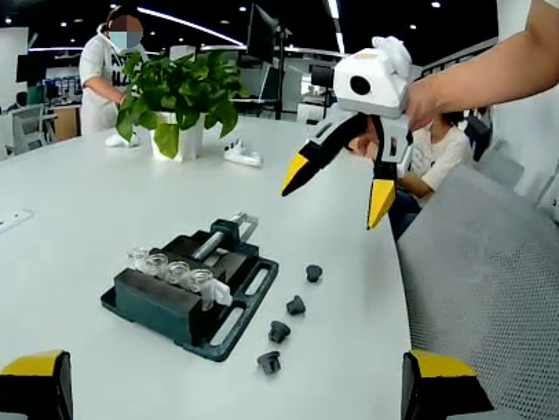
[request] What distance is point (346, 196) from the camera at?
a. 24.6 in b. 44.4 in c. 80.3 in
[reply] a
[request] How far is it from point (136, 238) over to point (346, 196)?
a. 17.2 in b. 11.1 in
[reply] a
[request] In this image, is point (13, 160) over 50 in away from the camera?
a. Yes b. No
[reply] b
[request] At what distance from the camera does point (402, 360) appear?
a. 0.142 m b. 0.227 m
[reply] b
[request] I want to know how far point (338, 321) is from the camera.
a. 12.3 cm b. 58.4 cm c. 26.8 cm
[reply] c
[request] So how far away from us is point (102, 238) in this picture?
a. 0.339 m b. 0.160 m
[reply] a
